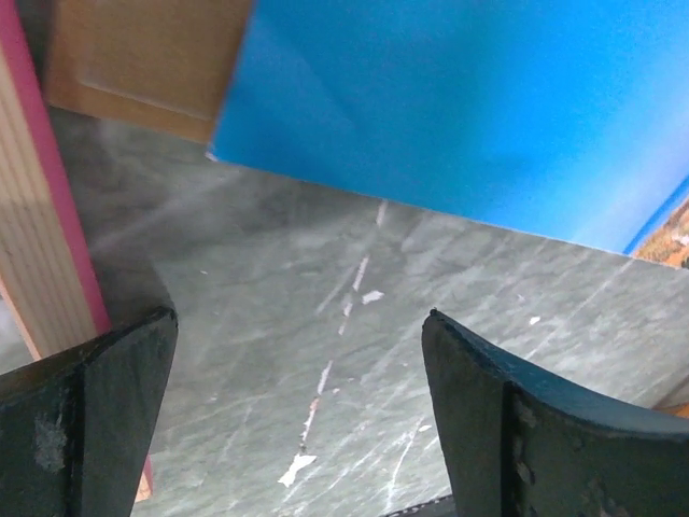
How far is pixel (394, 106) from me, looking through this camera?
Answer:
Close to 4.9 inches.
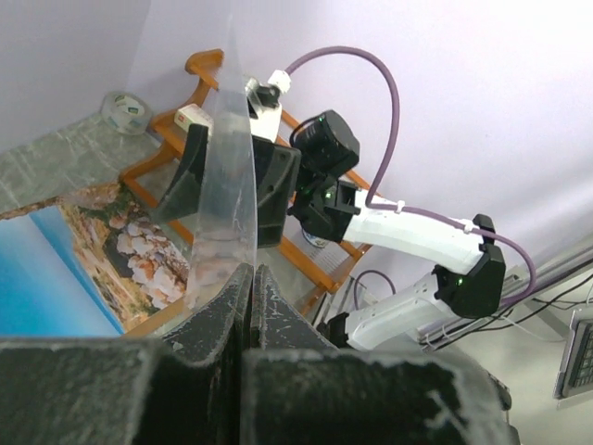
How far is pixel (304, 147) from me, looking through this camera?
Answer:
Close to 18.5 inches.
